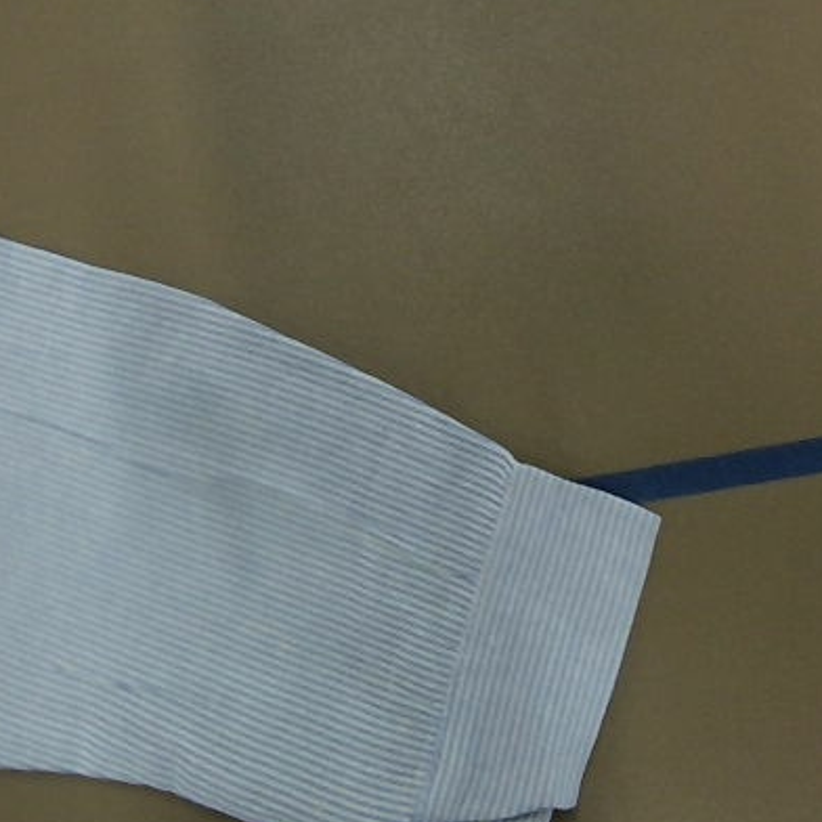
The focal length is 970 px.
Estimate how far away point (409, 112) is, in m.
0.292
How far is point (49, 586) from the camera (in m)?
0.295
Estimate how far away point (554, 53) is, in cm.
28.8
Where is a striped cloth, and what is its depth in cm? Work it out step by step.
Pixel: (51, 514)
Edges: (61, 770), (196, 296)
Size in the image = √((196 − 61)² + (770 − 296)²) = 493 px
Actual size ≈ 14.9 cm
Depth = focal length × actual size ÷ size in the image = 970 × 14.9 ÷ 493 = 29.3 cm
